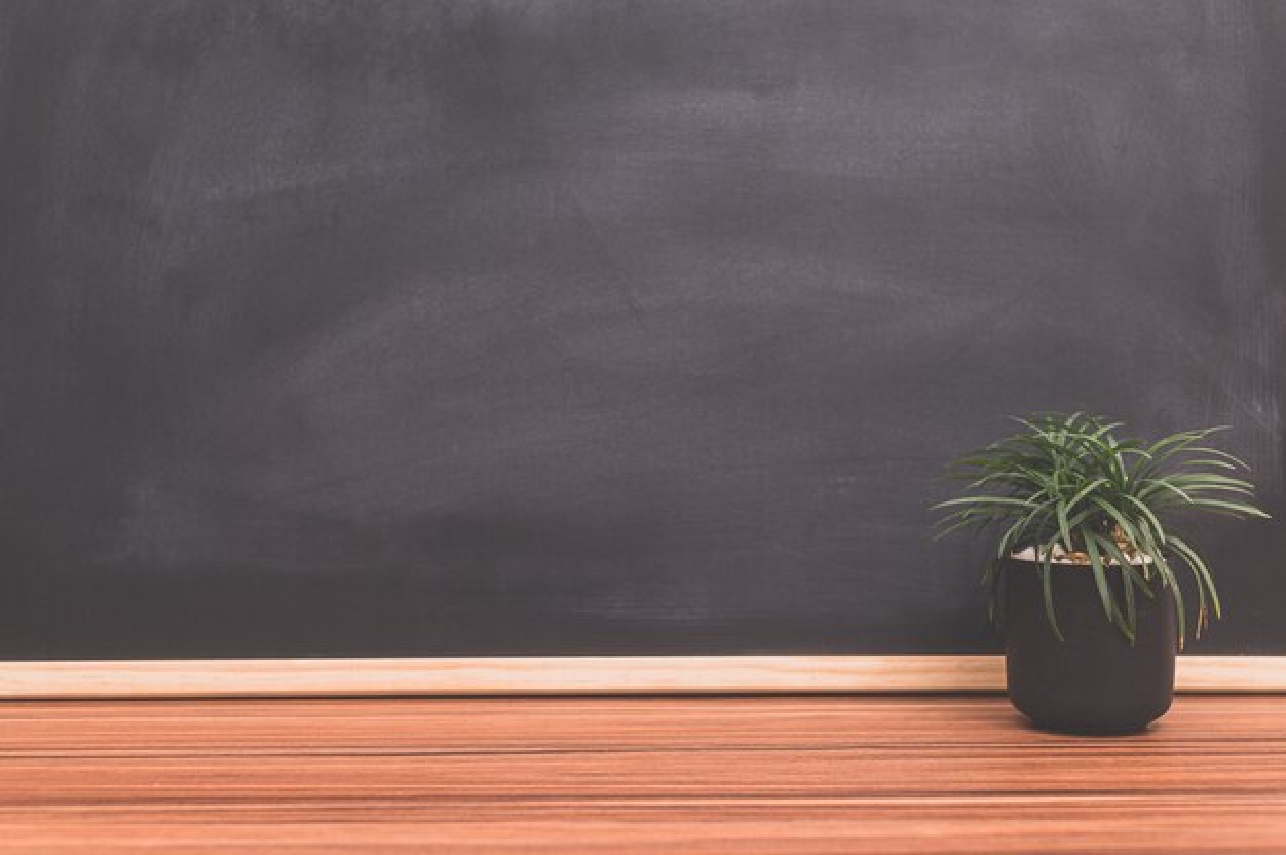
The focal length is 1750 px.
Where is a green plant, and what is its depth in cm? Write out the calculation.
Pixel: (1098, 508)
Edges: (937, 504), (1266, 516)
Span in the image = sqrt((1266 - 937)^2 + (516 - 504)^2) = 329 px
Real span ≈ 17.7 cm
Depth = focal length * real span / span in the image = 1750 * 17.7 / 329 = 94.1 cm
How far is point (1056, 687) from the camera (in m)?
0.92
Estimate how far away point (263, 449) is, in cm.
101.4
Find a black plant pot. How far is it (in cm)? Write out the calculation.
Pixel: (1085, 654)
Edges: (1003, 595), (1167, 705)
Span in the image = sqrt((1167 - 1003)^2 + (705 - 595)^2) = 197 px
Real span ≈ 10.4 cm
Depth = focal length * real span / span in the image = 1750 * 10.4 / 197 = 92.4 cm
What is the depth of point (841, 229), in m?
1.02
